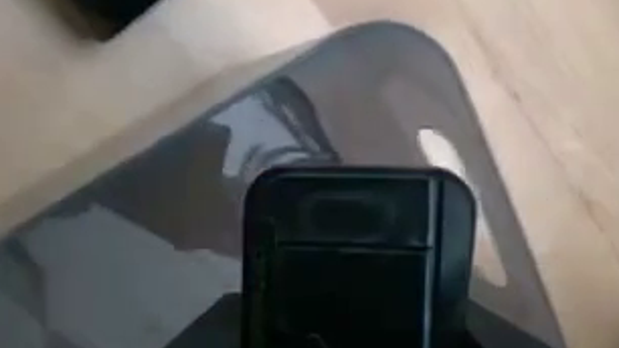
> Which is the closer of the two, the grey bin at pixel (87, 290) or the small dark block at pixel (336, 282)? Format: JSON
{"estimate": "small dark block"}
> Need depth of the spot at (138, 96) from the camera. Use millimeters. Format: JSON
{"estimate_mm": 222}
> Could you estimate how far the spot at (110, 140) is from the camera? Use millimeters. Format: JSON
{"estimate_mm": 220}
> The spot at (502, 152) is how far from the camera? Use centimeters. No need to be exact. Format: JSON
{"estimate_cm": 29}
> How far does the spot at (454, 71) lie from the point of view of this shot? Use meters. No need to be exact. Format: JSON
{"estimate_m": 0.27}
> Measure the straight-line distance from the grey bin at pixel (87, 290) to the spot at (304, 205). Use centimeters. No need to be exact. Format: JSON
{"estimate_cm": 16}
